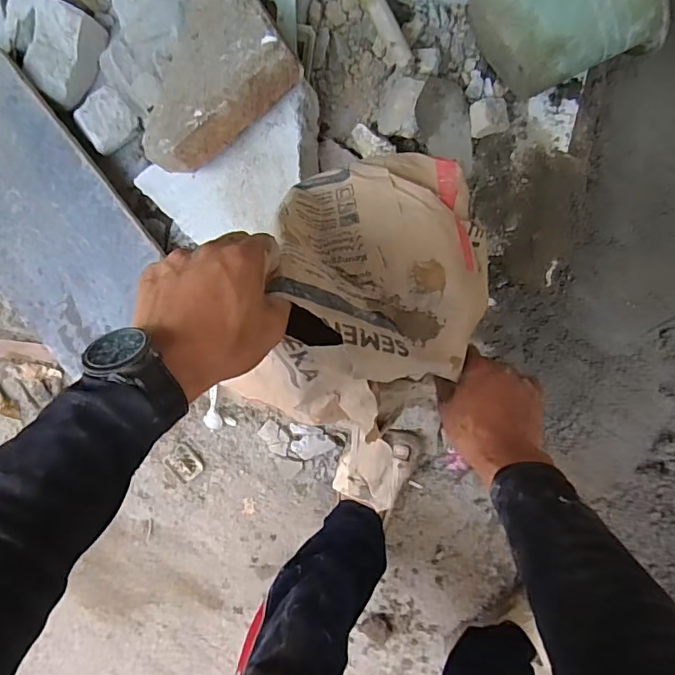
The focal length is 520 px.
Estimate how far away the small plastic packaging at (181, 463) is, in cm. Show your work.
Endpoints: (172, 448), (197, 476)
Physical size ~ 7.5 cm
Size in pixels = sqrt((197 - 172)**2 + (476 - 448)**2) = 38 px
Distance from the camera = focal length * physical size / size in pixels = 520 * 7.5 / 38 = 102.6 cm
